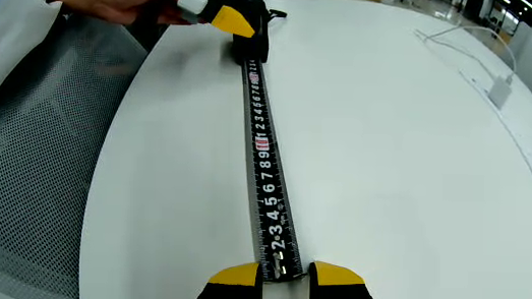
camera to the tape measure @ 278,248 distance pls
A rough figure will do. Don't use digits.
One hundred twenty-one millimetres
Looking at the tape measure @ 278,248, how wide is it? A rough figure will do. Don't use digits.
Twenty-five millimetres
